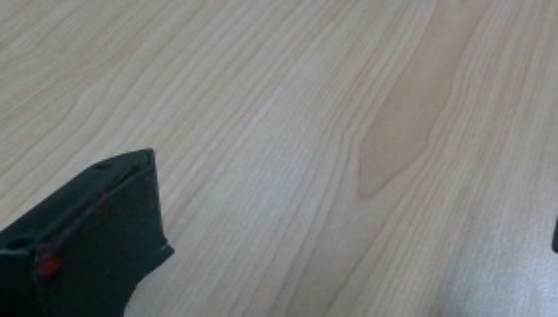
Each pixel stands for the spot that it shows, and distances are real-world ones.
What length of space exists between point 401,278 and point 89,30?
191 millimetres

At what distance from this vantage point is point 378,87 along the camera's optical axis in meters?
0.175

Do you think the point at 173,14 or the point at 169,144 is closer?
the point at 169,144

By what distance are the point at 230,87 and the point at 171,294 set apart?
0.293ft

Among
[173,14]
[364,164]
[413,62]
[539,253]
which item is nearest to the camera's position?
[539,253]

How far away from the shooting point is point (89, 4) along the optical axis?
237mm

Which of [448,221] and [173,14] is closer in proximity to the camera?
[448,221]

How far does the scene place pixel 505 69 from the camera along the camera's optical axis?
6.81 inches

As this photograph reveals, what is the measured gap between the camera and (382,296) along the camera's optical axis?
124mm

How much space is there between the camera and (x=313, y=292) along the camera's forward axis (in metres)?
0.128

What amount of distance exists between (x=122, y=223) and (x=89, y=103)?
134mm

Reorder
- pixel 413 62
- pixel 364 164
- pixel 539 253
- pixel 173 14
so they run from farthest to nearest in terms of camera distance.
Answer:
pixel 173 14
pixel 413 62
pixel 364 164
pixel 539 253

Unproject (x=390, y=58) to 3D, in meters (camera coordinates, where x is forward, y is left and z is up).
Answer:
(0.186, -0.050, 0.045)

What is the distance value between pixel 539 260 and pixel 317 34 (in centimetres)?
13.4

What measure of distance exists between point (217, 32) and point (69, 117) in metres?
0.076

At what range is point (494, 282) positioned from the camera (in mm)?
122

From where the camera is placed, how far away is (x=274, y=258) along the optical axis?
0.136 metres

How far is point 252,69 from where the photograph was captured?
0.626ft

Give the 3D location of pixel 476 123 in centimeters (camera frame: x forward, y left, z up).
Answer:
(15.8, -7.7, 1.4)

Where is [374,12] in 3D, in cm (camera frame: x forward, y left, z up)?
(20.6, -4.7, 7.2)

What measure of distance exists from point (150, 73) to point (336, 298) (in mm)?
130

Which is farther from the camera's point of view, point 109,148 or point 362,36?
point 362,36

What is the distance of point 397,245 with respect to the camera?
133mm
